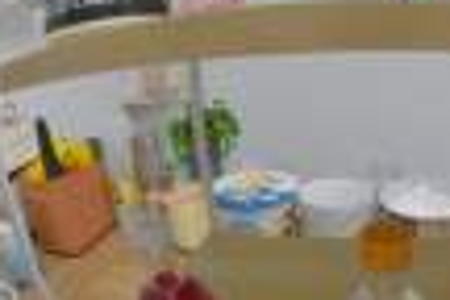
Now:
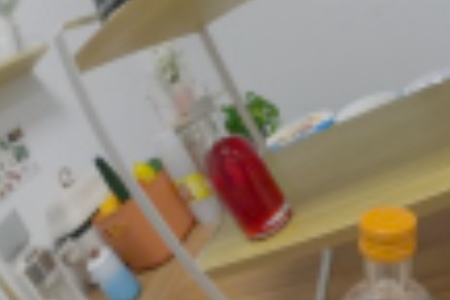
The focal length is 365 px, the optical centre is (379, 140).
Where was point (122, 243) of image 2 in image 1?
[37, 217]
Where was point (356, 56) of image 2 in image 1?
[336, 106]
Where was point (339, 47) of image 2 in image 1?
[324, 91]
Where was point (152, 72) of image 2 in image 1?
hidden
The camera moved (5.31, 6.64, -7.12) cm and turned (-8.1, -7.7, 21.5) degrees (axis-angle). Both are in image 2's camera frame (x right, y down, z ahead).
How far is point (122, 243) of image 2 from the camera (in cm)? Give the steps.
Same point in image 1: (37, 217)
Lens distortion: too large to triangulate
Depth by eye ≈ 59.0 cm
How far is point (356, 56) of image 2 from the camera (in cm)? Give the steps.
Same point in image 1: (336, 106)
Lens distortion: small
Without the rotation = (336, 106) rotated by (8.1, 7.7, -21.5) degrees = (365, 64)
Parallax in x = 365 − 356 = 9 px, too small to triangulate
Depth by eye ≈ 200.8 cm
